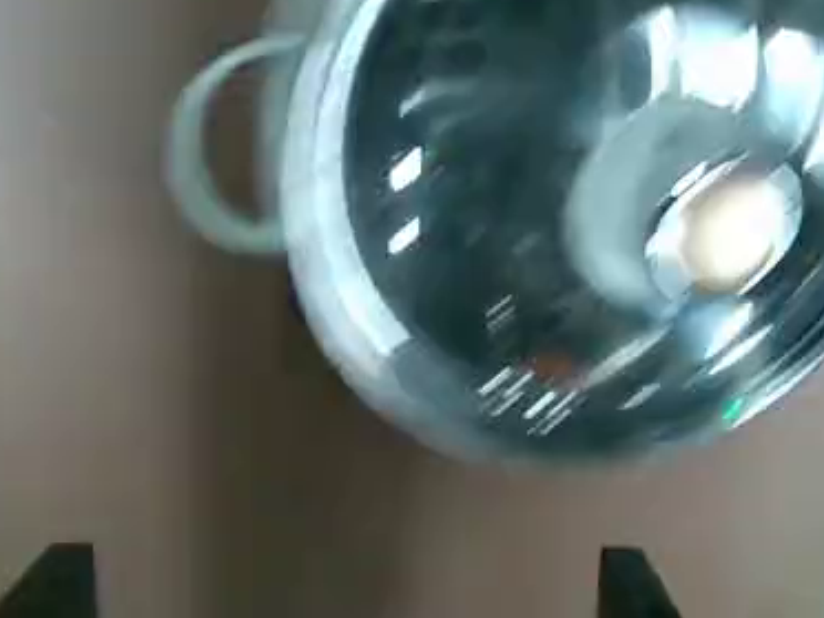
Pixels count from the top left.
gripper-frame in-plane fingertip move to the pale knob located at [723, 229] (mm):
106 right, then 52 up
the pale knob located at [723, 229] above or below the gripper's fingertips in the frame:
above
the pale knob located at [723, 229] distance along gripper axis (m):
0.12
